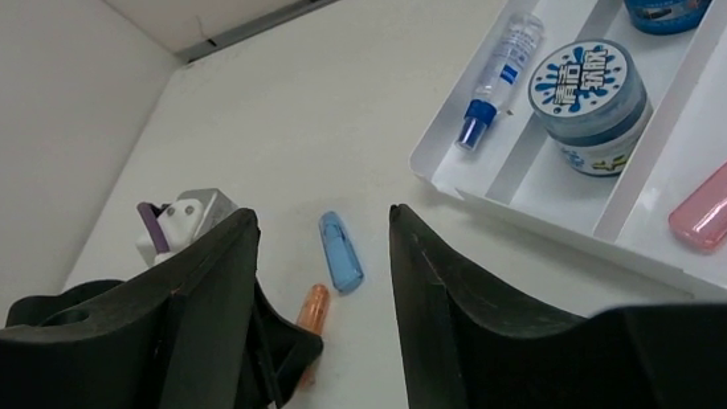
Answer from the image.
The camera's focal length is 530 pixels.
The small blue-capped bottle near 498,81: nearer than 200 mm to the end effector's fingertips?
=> No
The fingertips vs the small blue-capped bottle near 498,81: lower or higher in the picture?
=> Lower
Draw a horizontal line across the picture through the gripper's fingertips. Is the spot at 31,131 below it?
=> No
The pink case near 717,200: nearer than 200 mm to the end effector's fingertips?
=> No
